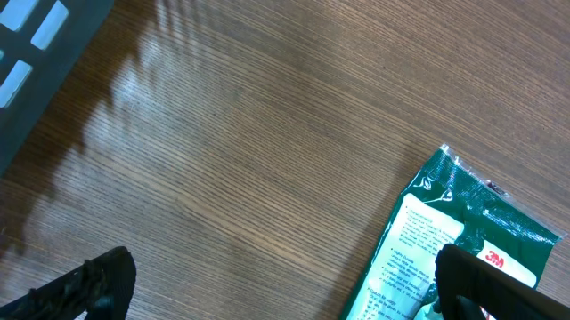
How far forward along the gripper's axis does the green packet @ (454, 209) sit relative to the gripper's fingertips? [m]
0.118 meters
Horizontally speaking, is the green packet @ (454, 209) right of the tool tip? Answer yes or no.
yes
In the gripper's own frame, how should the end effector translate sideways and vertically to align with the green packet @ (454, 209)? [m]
right: 0.134 meters / down: 0.063 meters
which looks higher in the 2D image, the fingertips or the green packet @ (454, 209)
the green packet @ (454, 209)
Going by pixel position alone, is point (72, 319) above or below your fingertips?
below
